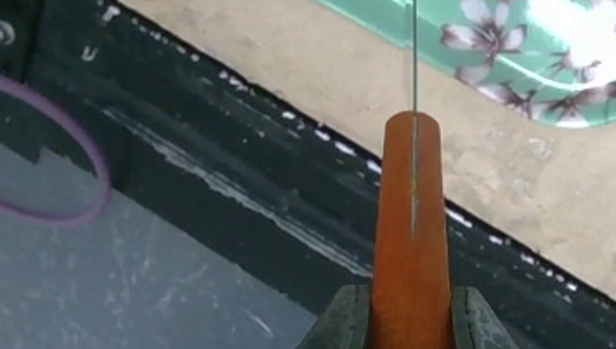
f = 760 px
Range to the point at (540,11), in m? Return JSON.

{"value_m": 0.320}

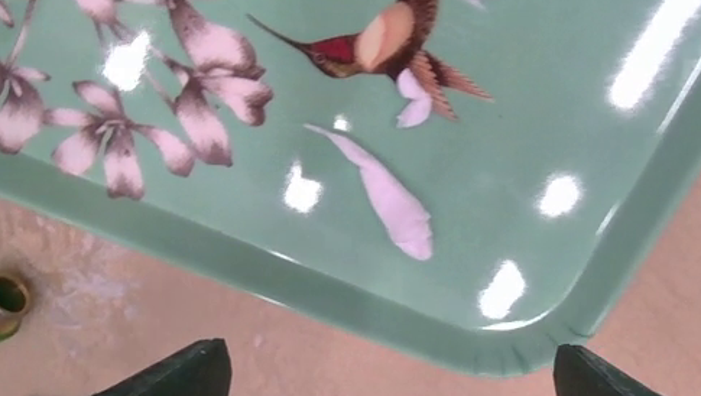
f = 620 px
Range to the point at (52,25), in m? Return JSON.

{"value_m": 0.227}

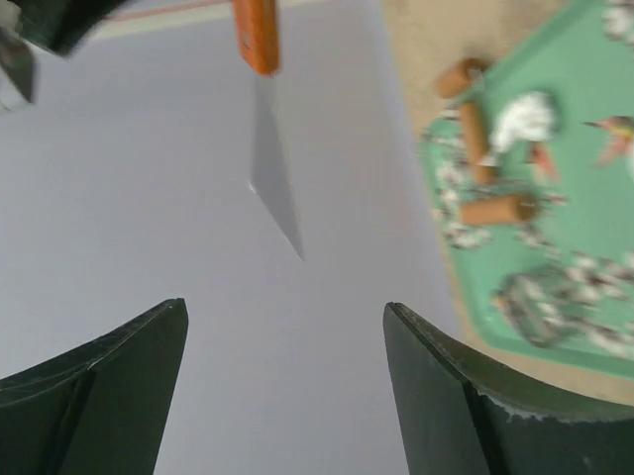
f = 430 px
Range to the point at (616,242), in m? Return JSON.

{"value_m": 0.359}

